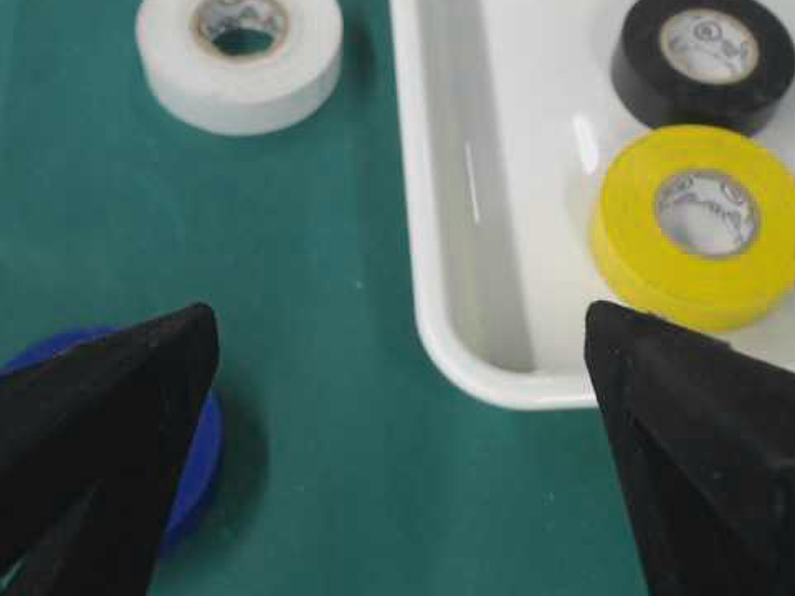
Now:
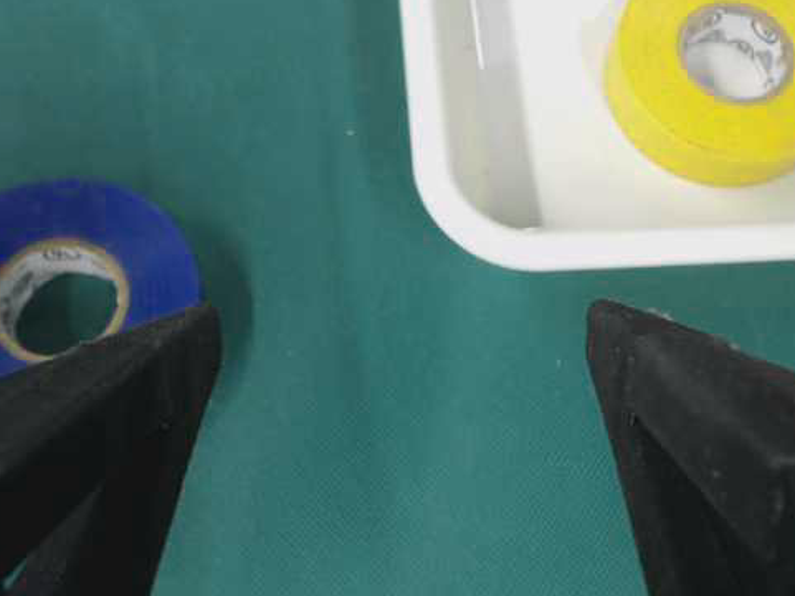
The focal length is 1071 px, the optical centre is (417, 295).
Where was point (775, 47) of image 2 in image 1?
[743, 207]
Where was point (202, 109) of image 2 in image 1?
[225, 265]
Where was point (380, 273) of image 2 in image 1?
[386, 413]
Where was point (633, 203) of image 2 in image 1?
hidden
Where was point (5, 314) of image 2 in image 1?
hidden
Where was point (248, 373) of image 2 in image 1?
[263, 506]
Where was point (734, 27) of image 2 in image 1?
[706, 190]
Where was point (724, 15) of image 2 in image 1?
[696, 180]
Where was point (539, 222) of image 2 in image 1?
[532, 367]
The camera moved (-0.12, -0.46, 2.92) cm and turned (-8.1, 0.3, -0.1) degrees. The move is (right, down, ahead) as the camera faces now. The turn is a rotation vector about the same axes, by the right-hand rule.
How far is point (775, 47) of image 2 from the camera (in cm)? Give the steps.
Same point in image 1: (743, 207)
Lens distortion: small
Without the rotation = (743, 207) rotated by (8.1, -0.3, 0.1) degrees = (744, 53)
Shift in x = 744 - 775 = -31 px
Pixels from centre = 744 - 417 = 327 px
Depth = (focal length × move right - pixels from centre × move ahead) / shift = (1071 × (-0.12) - 327 × 2.92) / (-31) = (-128.52 - 954.84) / (-31) = -1083.36 / (-31) = 34.9 cm
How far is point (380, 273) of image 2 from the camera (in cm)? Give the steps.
Same point in image 1: (386, 413)
Lens distortion: small
Without the rotation = (386, 413) rotated by (8.1, -0.3, 0.1) degrees = (380, 261)
Shift in y = 261 - 273 = -12 px
Pixels from centre = 261 - 295 = -34 px
Depth = (focal length × move down - pixels from centre × move ahead) / shift = (1071 × (-0.46) - (-34) × 2.92) / (-12) = (-492.66 - (-99.28)) / (-12) = -393.38 / (-12) = 32.8 cm
